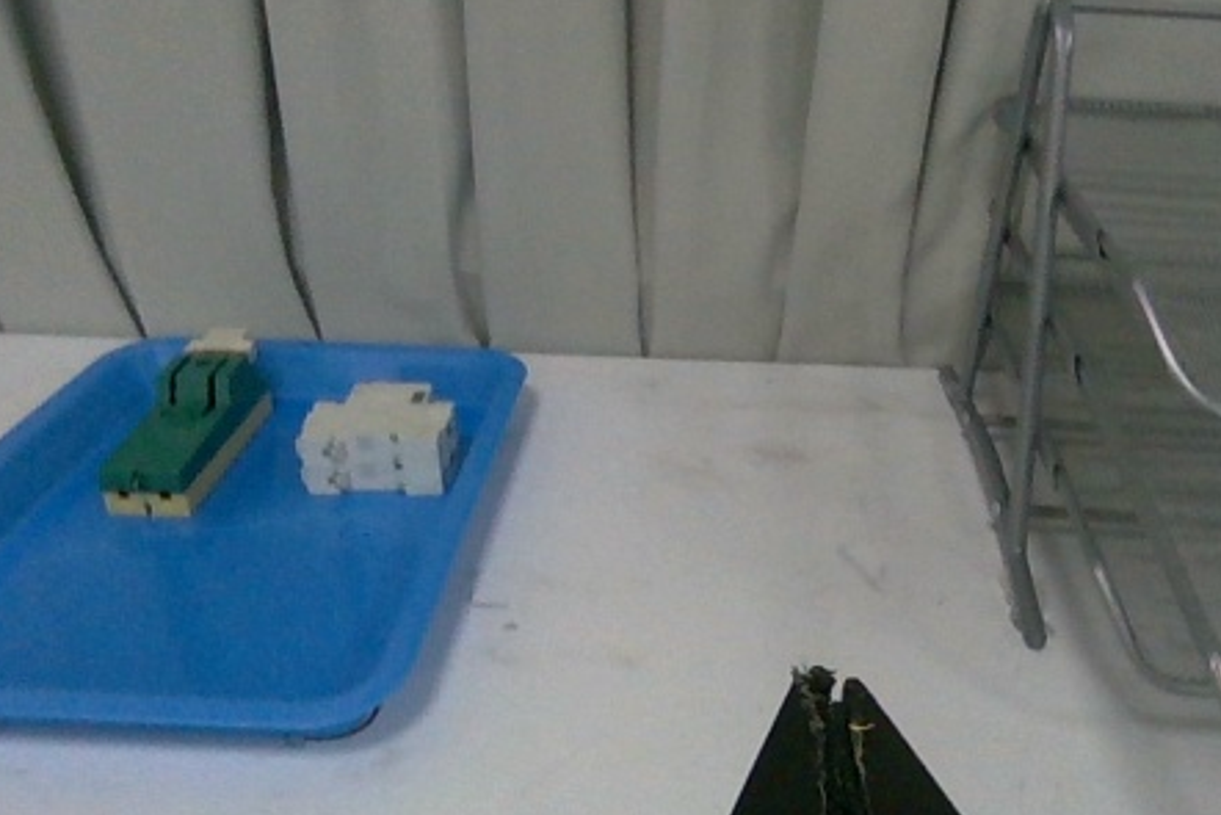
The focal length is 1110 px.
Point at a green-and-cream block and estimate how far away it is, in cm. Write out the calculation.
Position in the image: (183, 437)
Edge pixels: (150, 412), (228, 465)
Apparent size = √((228 − 150)² + (465 − 412)²) = 94 px
Physical size ≈ 5.1 cm
Depth = focal length × physical size / apparent size = 1110 × 5.1 / 94 = 60.2 cm
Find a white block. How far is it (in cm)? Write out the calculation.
Position in the image: (377, 443)
Edge pixels: (296, 439), (457, 439)
Apparent size = 457 − 296 = 161 px
Physical size ≈ 8.2 cm
Depth = focal length × physical size / apparent size = 1110 × 8.2 / 161 = 56.5 cm
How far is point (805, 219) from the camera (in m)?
0.671
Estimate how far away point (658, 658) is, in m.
0.494
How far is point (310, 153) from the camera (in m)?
0.649
